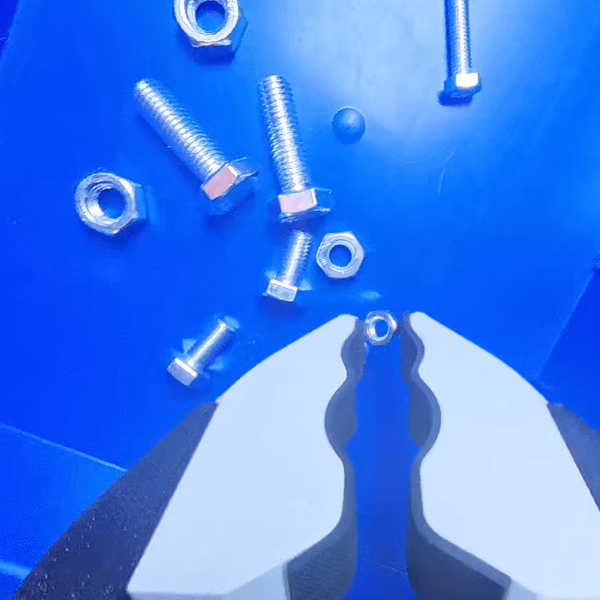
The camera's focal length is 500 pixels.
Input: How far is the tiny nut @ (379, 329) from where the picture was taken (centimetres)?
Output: 16.3 centimetres
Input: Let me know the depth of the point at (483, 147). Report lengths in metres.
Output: 0.154 metres
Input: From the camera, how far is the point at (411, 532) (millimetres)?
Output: 68 millimetres
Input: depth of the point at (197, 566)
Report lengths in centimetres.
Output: 6.6 centimetres
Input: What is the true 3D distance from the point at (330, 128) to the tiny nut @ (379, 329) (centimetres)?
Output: 6.3 centimetres
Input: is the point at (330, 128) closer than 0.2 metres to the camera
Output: yes
